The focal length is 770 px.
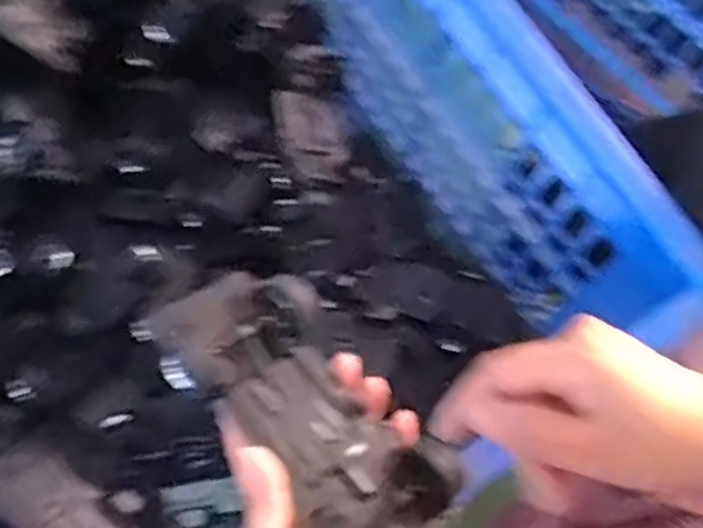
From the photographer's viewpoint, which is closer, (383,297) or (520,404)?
(520,404)

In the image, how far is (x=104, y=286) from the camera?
0.659 m

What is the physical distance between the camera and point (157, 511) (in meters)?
0.712

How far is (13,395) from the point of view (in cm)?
64.7

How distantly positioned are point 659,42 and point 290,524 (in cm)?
64.7

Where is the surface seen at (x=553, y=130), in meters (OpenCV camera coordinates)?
(0.142, -0.094, 0.540)

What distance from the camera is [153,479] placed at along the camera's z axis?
71.1 cm

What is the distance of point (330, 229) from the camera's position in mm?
755

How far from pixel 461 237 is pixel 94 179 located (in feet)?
1.210

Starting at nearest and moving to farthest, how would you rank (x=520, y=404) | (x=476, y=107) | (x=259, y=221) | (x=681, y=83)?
(x=520, y=404)
(x=476, y=107)
(x=259, y=221)
(x=681, y=83)

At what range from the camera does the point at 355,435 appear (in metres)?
0.430

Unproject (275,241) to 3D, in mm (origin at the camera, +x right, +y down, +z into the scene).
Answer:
(-72, -21, 737)

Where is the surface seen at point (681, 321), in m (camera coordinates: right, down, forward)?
(0.220, 0.038, 0.511)

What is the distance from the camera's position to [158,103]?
2.260ft

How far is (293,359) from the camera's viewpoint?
44.9 centimetres

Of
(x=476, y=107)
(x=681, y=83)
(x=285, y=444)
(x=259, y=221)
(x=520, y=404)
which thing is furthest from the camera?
(x=681, y=83)

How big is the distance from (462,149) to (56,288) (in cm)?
37.8

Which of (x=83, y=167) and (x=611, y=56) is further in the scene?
(x=611, y=56)

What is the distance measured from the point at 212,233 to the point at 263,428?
327 millimetres

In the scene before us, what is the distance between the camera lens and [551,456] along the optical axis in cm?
32.3

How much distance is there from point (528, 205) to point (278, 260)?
0.791 ft

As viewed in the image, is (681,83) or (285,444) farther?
(681,83)

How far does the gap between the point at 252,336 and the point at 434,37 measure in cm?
30.9
